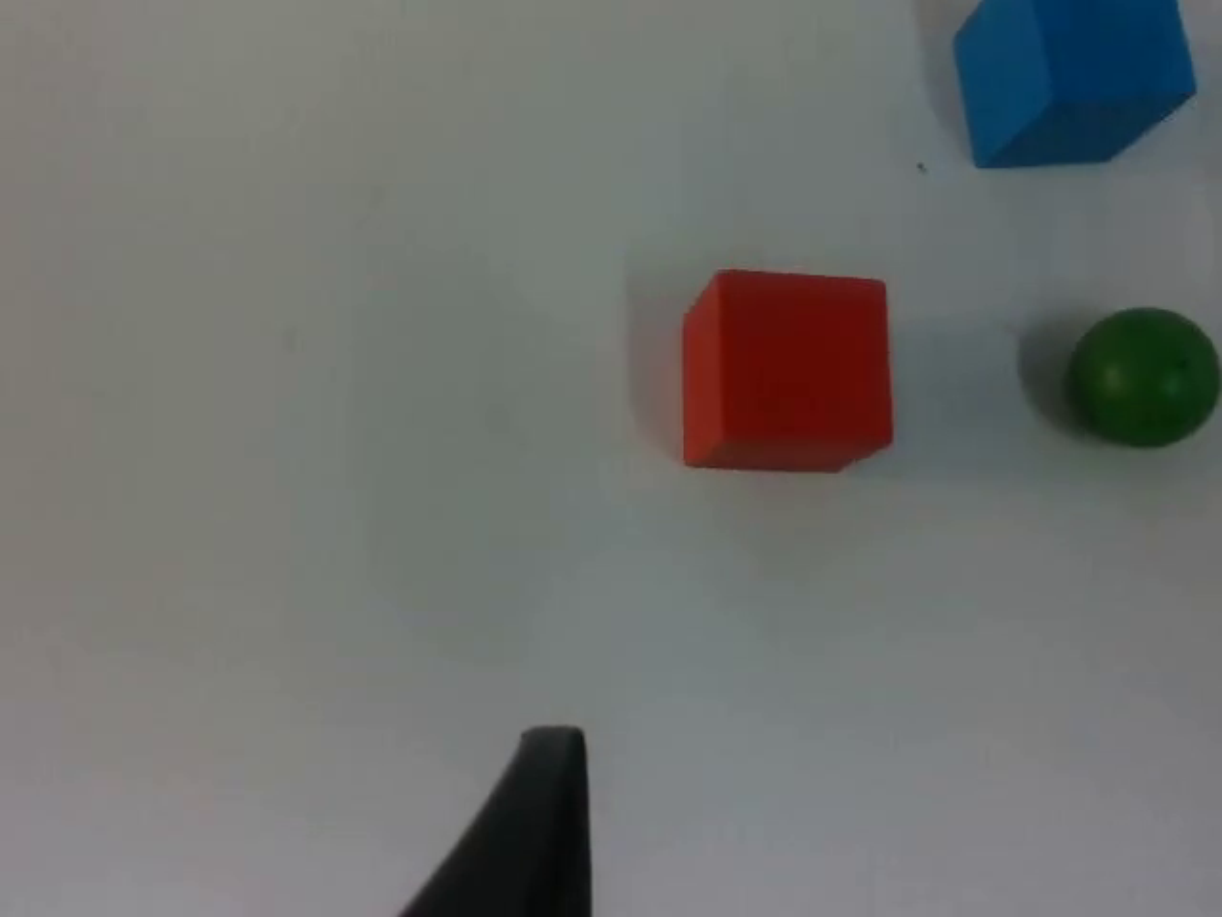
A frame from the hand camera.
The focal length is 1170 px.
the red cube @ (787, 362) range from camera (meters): 0.326
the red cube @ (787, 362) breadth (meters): 0.061
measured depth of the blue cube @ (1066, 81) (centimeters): 36.1
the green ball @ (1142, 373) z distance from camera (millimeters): 351
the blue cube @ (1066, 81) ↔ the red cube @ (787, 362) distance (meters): 0.131
